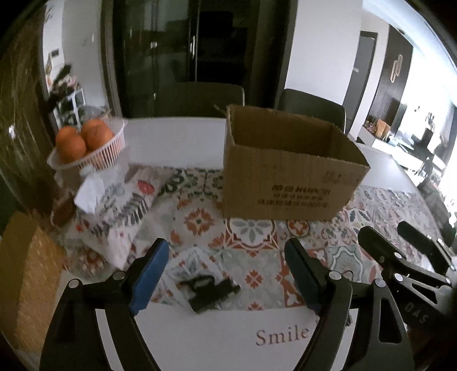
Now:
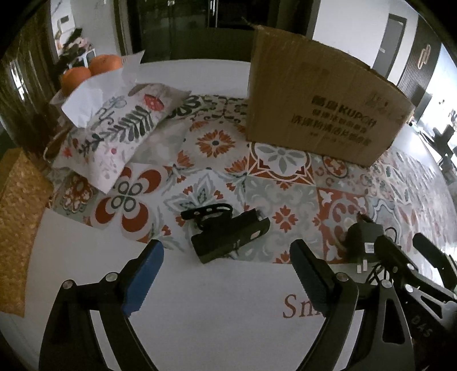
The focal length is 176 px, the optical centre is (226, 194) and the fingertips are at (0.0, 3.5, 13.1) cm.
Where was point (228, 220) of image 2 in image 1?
[212, 287]
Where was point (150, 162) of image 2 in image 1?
[149, 239]
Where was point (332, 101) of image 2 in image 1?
[289, 186]
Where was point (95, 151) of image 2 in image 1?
[108, 237]
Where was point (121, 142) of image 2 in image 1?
[126, 226]
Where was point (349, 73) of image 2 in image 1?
[302, 164]
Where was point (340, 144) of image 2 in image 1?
[301, 210]
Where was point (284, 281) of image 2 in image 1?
[255, 322]
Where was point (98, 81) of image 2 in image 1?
[99, 175]
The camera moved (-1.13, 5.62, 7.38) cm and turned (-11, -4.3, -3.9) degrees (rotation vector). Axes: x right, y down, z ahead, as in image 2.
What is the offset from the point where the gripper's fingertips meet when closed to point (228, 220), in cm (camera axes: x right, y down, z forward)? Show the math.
Same point in image 1: (212, 287)
Lens distortion: too large to triangulate
Depth by eye ≈ 15.0 cm
Right of the camera = (x - centre x) * depth / focal length = (228 - 226) * 15.0 / 176 = 0.2 cm
Down from the camera = (y - centre y) * depth / focal length = (220 - 194) * 15.0 / 176 = 2.2 cm
Offset = (right, down, depth) - fingertips = (0.2, 2.2, 15.0) - (0.0, 3.5, 13.1) = (0.2, -1.3, 1.9) cm
Between the fingers? no
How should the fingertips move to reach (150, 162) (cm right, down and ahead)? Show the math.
Same point in image 1: (149, 239)
Lens distortion: too large to triangulate
Depth by eye ≈ 21.1 cm
Right of the camera ≈ -9.9 cm
Down from the camera ≈ -4.1 cm
Offset = (right, down, depth) - fingertips = (-9.9, -4.1, 21.1) - (0.0, 3.5, 13.1) = (-9.9, -7.6, 8.0) cm
Between the fingers? no
